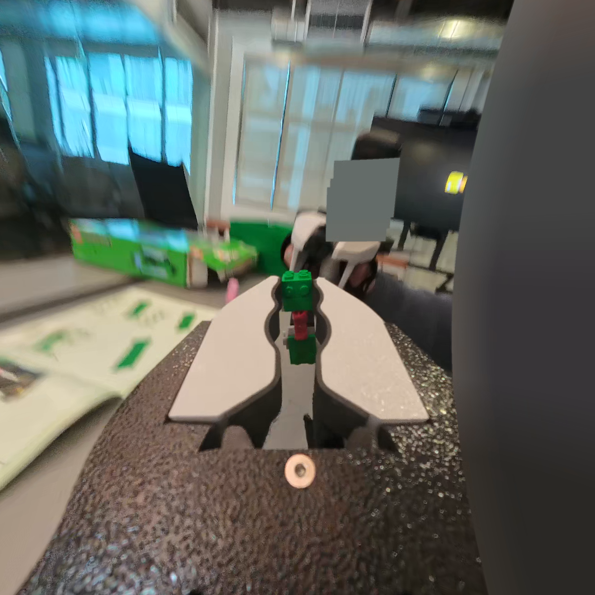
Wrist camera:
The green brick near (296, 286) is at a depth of 5 in.
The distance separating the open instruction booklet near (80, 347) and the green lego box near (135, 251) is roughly 11 in.
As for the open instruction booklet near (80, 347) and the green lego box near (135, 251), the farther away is the green lego box.
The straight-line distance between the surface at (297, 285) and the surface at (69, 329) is 13 in.
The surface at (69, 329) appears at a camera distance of 12 in.
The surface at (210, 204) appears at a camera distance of 166 in.
